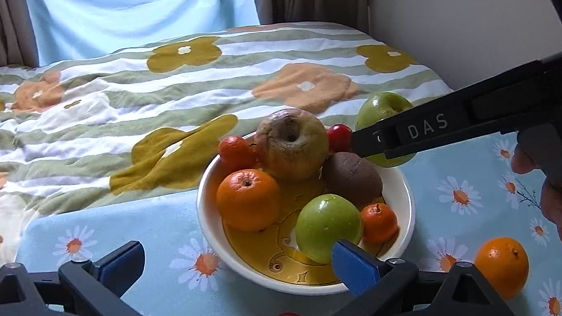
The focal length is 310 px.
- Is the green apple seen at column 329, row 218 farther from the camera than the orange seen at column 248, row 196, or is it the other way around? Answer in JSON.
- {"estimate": "orange"}
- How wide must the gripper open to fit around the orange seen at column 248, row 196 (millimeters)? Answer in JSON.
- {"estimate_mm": 55}
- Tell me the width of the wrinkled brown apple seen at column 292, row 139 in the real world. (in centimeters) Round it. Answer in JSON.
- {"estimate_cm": 7}
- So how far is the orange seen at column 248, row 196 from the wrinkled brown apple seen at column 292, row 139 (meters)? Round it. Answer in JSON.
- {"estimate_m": 0.07}
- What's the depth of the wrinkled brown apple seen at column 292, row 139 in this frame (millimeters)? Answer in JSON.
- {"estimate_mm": 284}
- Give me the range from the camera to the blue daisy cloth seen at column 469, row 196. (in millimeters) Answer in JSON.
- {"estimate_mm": 281}
